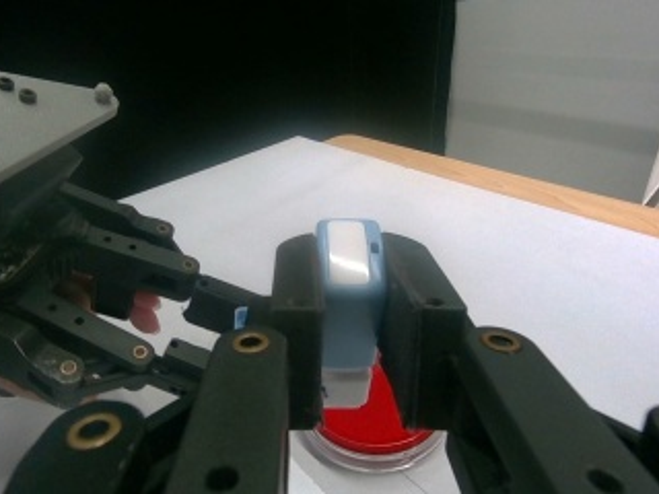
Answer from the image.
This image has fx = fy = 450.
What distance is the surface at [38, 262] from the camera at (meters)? Depth: 0.154 meters.
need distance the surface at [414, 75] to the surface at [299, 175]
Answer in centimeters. Estimated: 102.5 centimeters.
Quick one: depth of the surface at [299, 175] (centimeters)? I'd estimate 52.6 centimeters.
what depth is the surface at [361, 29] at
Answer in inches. Estimated at 45.9 inches.
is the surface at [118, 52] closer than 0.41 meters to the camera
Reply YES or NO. NO.
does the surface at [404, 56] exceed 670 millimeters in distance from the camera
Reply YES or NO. YES.
